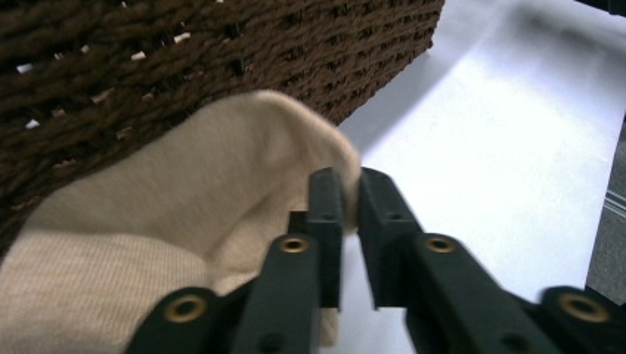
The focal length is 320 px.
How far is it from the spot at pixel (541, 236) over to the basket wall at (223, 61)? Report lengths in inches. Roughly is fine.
Estimated: 6 inches.
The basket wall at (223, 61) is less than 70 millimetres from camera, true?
No.
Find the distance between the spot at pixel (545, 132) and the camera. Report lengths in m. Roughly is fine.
The depth is 0.20 metres.
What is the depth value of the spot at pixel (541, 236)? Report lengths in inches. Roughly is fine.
It's about 6 inches away.
